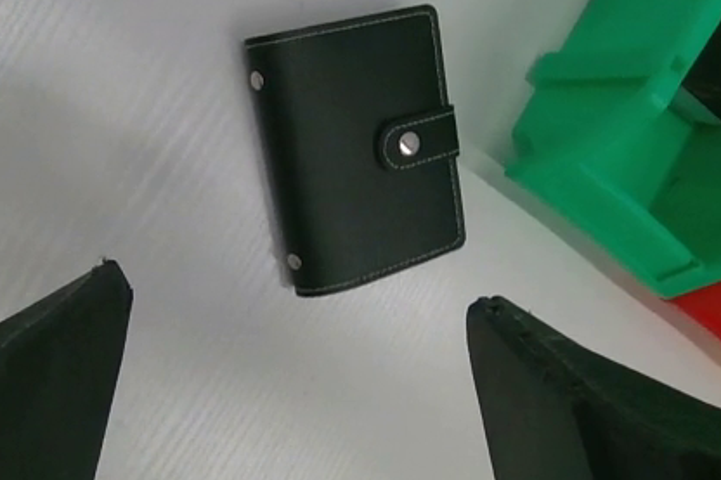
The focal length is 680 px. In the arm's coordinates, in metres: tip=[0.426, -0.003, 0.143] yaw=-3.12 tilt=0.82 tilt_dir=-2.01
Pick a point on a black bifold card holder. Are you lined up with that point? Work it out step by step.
Black bifold card holder: at (357, 120)
Going straight down, the gripper lands at: (167, 228)
Offset right in the image ≈ 0.070 m
Offset up in the image ≈ 0.041 m
Image right, in the arm's axes = (cos(yaw), sin(yaw)) = (cos(-3.12), sin(-3.12)) = (-1.000, -0.022)
Image up, in the arm's axes = (-sin(yaw), cos(yaw)) = (0.022, -1.000)
Move = offset right · image right + offset up · image up = 0.070 · (-1.000, -0.022) + 0.041 · (0.022, -1.000) = (-0.069, -0.043) m
Goal = tip + move = (0.426, -0.003) + (-0.069, -0.043) = (0.357, -0.046) m
Distance to move = √((-0.069)² + (-0.043)²) = 0.081 m
Lined up (within 0.02 m)? 0.081 ≥ 0.02, so no
